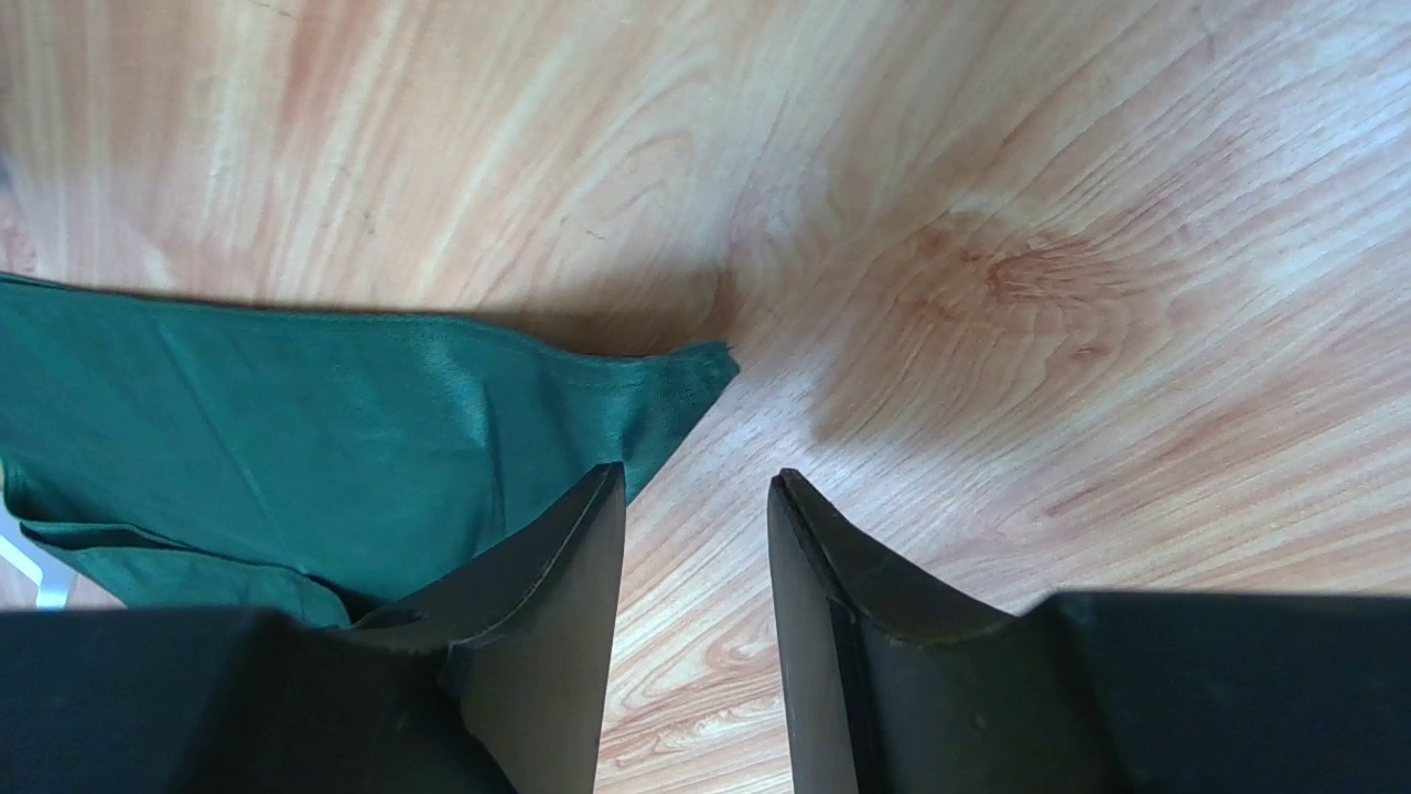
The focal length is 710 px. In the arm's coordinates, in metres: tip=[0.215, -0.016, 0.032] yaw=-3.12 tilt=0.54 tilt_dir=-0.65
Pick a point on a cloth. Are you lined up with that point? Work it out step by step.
Cloth: pixel (277, 459)
Going straight down, the gripper lands at: (730, 429)
Error right in the picture ≈ -0.184 m
Error up in the picture ≈ -0.064 m
Picture right, in the arm's axes = (cos(yaw), sin(yaw)) = (cos(-3.12), sin(-3.12)) = (-1.000, -0.022)
Picture up, in the arm's axes = (-sin(yaw), cos(yaw)) = (0.022, -1.000)
Move = error right × picture right + error up × picture up = -0.184 × (-1.000, -0.022) + (-0.064) × (0.022, -1.000) = (0.183, 0.068) m
Goal = tip + move = (0.215, -0.016) + (0.183, 0.068) = (0.398, 0.052) m
Length of the move = √(0.183² + 0.068²) = 0.195 m
Lined up (within 0.02 m)? 0.195 ≥ 0.02, so no
